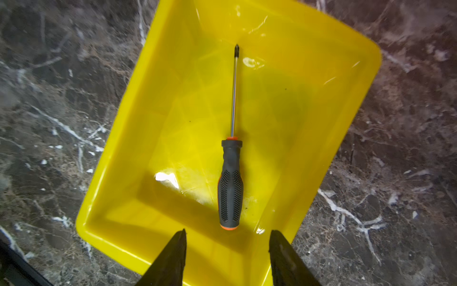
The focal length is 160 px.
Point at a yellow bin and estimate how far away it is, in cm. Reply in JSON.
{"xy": [308, 63], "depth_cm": 16.0}
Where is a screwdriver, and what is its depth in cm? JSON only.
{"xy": [230, 183], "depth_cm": 17.9}
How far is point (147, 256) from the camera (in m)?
0.14
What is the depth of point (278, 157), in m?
0.20
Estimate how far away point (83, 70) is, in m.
0.21
